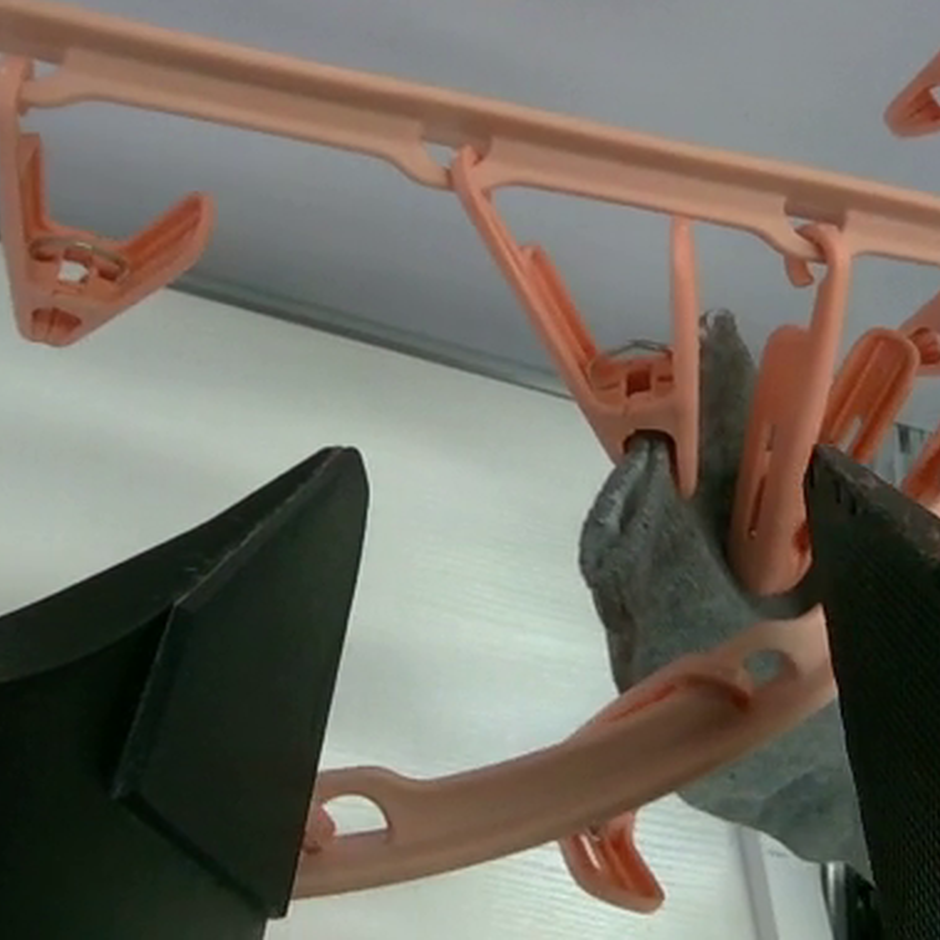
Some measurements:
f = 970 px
- range to the sock from gripper tips (millimeters): 33
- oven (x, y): Not in frame
